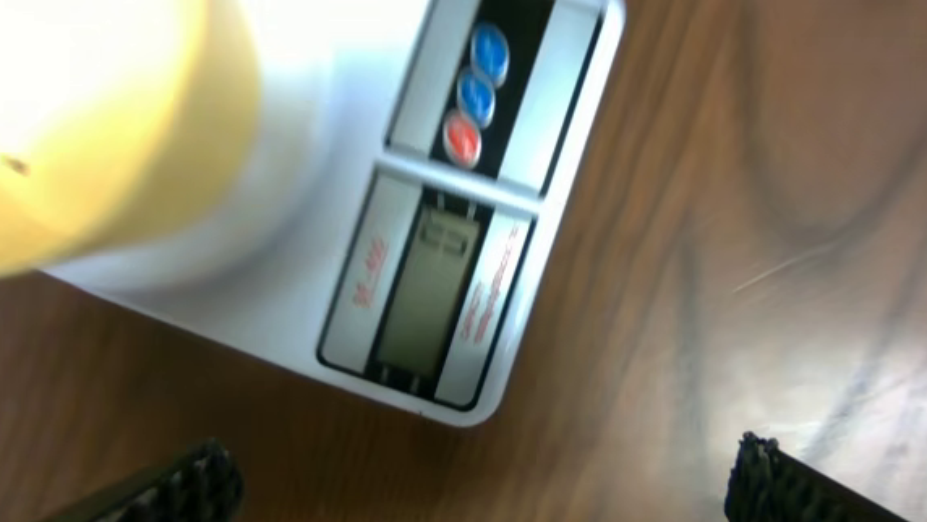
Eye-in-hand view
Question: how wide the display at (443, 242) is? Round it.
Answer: 2 cm

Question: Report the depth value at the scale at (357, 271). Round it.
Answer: 17 cm

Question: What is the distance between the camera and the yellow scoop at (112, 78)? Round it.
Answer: 17 cm

